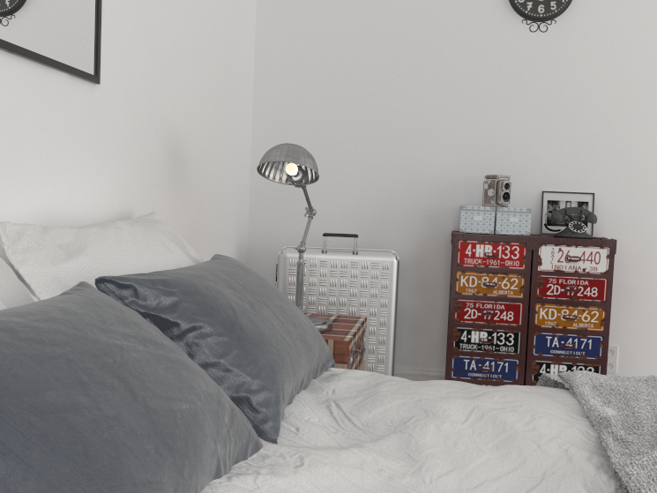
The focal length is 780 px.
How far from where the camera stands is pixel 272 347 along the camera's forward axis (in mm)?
1749

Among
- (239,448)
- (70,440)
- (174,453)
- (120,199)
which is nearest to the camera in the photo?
(70,440)

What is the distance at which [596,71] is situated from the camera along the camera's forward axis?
3874 millimetres

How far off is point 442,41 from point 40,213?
2.55m

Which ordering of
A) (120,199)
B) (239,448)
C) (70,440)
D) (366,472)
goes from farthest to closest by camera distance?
(120,199) → (366,472) → (239,448) → (70,440)

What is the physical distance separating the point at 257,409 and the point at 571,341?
2.45 metres

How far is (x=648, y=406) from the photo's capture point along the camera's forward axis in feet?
6.36

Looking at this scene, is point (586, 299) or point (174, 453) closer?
point (174, 453)

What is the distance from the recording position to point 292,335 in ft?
6.36

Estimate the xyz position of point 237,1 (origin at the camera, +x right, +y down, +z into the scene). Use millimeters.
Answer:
(-433, -1169, 3751)

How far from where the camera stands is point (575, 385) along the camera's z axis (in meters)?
2.10

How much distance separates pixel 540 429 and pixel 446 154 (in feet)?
7.95

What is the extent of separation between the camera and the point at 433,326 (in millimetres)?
4047

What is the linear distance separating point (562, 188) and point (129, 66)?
231 centimetres

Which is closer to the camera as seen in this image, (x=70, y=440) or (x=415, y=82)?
(x=70, y=440)

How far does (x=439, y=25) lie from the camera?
13.0 feet

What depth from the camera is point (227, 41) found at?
3.62 metres

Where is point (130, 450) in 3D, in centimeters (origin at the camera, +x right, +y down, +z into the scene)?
(-25, 25, 97)

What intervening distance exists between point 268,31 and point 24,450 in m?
3.53

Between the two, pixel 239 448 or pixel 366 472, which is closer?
pixel 239 448

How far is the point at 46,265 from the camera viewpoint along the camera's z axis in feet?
5.40

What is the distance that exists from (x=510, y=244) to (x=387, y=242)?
663 mm

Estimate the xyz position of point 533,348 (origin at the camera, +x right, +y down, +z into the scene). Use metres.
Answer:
(0.98, 0.49, 3.70)
